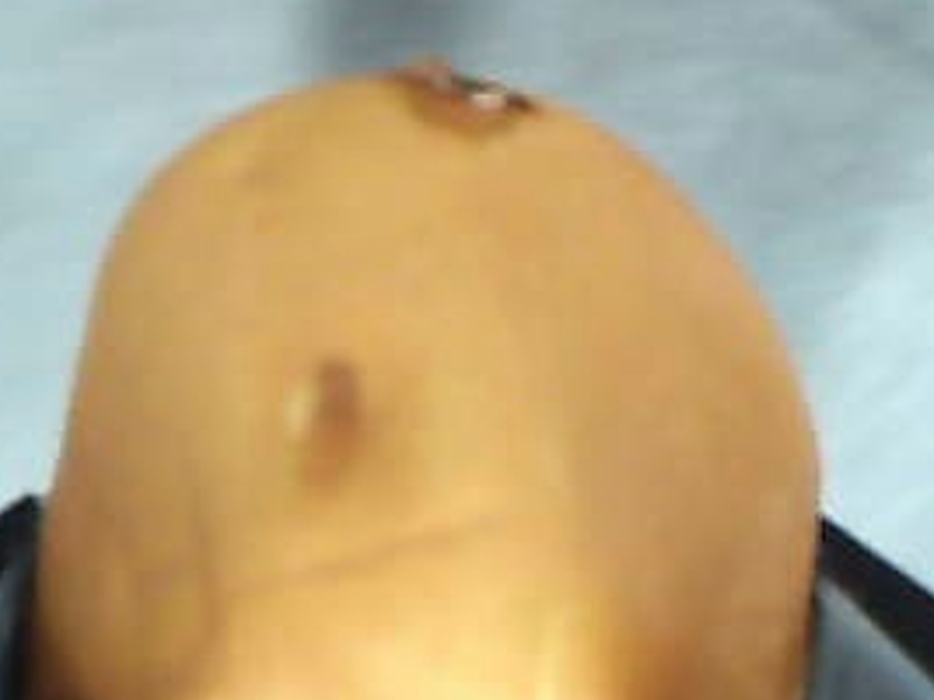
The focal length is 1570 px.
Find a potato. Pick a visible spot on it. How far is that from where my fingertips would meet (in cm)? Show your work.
Where the fingertips would meet: pixel (421, 534), depth ~ 13.4 cm
Potato: pixel (432, 551), depth ~ 8.7 cm
Forward = object depth - fingertip depth = 8.7 - 13.4 = -4.7 cm
Right of the fingertips ~ 0.1 cm
Down from the fingertips ~ -0.8 cm
Distance = sqrt(forward**2 + right**2 + down**2) = sqrt((-4.7)**2 + 0.1**2 + (-0.8)**2) = 4.8 cm
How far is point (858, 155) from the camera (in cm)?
16.9
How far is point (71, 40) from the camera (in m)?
0.170
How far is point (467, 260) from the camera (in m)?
0.095
